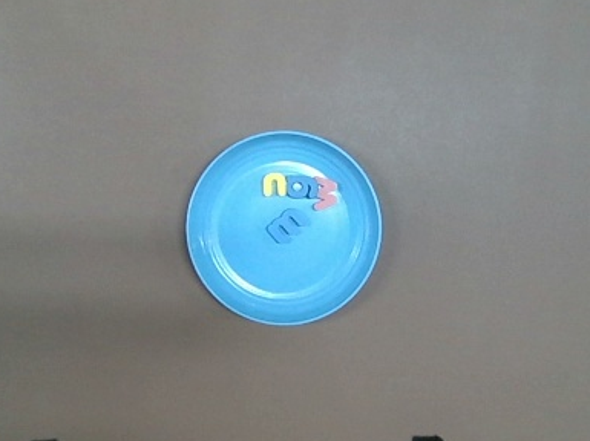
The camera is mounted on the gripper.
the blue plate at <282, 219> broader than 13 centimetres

yep

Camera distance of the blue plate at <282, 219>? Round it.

62 centimetres

